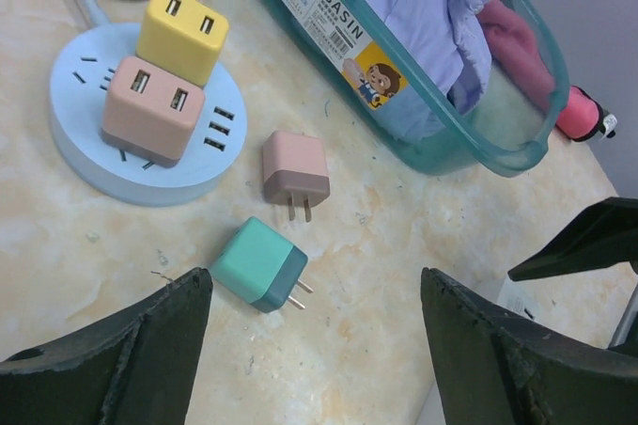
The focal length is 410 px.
If the photo is trimmed a little at a time from the top, which of the yellow plug @ <182, 38> or the round blue socket @ <88, 141> gets cut off first?
the yellow plug
Would turning the camera right swing it away from or toward the pink plug @ <148, 109>?
away from
To protect a centred gripper from the round blue socket @ <88, 141>, on which side should a bumper pad go, left or right?
left
